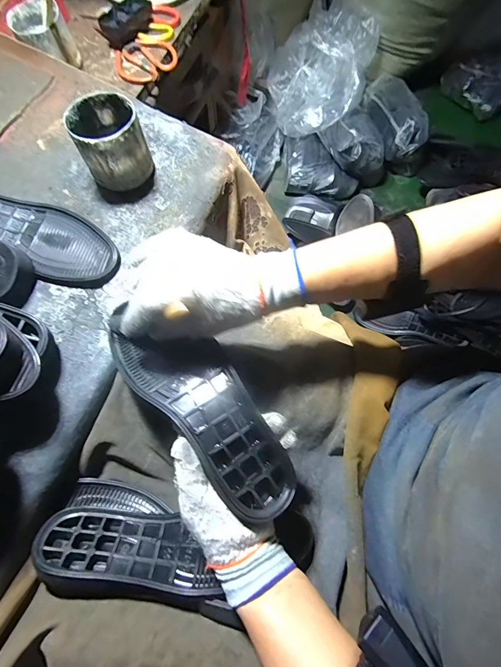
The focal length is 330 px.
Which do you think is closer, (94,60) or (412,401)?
(412,401)

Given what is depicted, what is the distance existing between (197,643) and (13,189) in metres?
0.625

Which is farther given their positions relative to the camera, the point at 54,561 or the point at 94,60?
the point at 94,60

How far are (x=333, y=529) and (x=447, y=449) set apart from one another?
0.194 m

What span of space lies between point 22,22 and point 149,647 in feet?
3.124

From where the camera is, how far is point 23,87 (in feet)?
1.832

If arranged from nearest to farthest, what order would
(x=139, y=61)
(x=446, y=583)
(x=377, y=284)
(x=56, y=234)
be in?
(x=446, y=583), (x=377, y=284), (x=56, y=234), (x=139, y=61)

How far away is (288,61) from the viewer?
3.522ft

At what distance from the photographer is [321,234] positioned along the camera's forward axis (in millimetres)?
1017

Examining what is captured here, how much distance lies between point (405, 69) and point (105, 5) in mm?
1012

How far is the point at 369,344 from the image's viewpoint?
0.455 metres

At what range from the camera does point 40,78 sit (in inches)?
22.09

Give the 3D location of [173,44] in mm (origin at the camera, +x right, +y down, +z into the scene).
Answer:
(-152, -575, 657)

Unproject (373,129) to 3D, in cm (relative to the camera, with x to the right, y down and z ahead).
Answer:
(40.4, -67.3, 108.6)

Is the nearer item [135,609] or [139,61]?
[135,609]

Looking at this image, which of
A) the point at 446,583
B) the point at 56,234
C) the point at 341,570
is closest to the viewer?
the point at 446,583

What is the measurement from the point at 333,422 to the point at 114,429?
27.2cm

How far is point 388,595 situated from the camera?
0.315m

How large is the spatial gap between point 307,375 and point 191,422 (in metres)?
0.162

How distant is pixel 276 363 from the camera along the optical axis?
42.8 cm

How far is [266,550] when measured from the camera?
0.315 meters

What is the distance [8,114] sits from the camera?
536 millimetres

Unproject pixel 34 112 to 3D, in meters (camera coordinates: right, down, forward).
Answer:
(-0.356, -0.366, 0.546)
